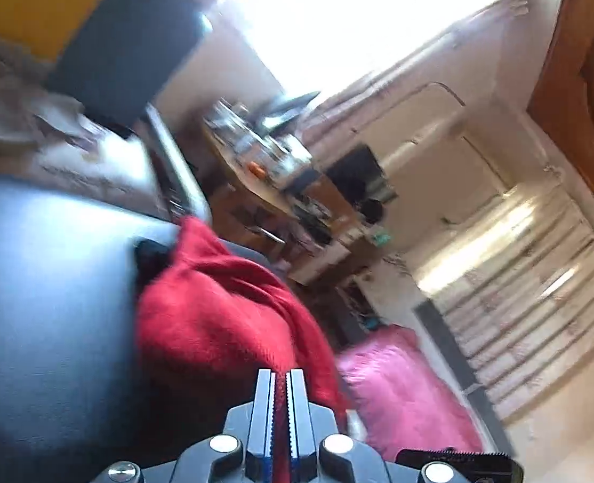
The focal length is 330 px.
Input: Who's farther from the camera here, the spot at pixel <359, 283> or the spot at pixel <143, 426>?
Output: spot at pixel <359, 283>
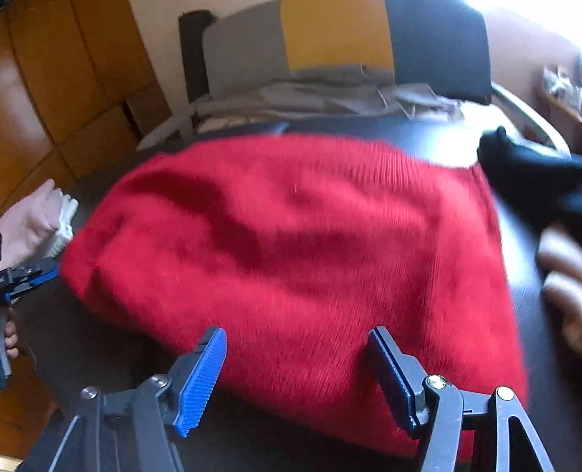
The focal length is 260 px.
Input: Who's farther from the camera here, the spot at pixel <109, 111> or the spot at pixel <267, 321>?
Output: spot at pixel <109, 111>
